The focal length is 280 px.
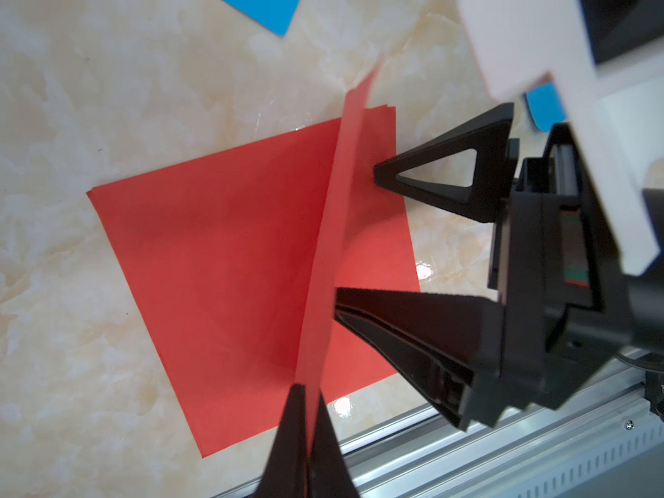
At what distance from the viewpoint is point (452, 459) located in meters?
0.278

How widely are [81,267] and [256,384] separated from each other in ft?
0.448

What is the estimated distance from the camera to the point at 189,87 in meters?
0.156

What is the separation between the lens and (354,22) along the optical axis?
0.176m

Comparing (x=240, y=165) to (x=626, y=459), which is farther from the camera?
(x=626, y=459)

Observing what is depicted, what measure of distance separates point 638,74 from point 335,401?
230 millimetres

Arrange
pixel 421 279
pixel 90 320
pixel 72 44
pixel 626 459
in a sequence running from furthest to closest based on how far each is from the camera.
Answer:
pixel 626 459 > pixel 421 279 > pixel 90 320 > pixel 72 44

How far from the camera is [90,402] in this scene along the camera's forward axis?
17.4cm

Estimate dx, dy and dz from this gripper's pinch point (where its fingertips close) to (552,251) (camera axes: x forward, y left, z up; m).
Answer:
(0.003, -0.081, 0.048)

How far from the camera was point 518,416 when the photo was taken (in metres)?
0.292

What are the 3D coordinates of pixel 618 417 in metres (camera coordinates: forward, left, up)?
(0.329, -0.302, -0.168)

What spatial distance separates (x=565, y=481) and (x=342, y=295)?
376 millimetres

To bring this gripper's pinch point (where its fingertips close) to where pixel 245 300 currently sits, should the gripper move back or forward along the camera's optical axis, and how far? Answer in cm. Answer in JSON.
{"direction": "forward", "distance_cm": 9.4}

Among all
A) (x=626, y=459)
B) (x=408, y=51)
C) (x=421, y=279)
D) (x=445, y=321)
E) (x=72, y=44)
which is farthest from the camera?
(x=626, y=459)

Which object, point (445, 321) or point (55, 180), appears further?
point (55, 180)

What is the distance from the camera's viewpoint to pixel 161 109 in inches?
6.06

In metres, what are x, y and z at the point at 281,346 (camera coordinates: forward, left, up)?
(0.204, 0.038, -0.067)

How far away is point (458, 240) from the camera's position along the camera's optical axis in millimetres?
231

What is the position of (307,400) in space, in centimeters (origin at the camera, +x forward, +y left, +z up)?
(8.4, 0.8, -4.3)

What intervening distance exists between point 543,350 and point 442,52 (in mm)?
190

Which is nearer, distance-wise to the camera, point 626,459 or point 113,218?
point 113,218

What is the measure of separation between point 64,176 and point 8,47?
0.210ft

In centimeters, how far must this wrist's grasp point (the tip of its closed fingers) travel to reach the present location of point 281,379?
12.5

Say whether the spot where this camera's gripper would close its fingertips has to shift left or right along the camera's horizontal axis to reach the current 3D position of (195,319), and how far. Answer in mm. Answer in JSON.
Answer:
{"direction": "left", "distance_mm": 84}

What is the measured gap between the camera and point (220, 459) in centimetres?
20.9

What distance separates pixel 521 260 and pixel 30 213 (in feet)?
0.795

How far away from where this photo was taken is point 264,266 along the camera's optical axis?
0.619 ft
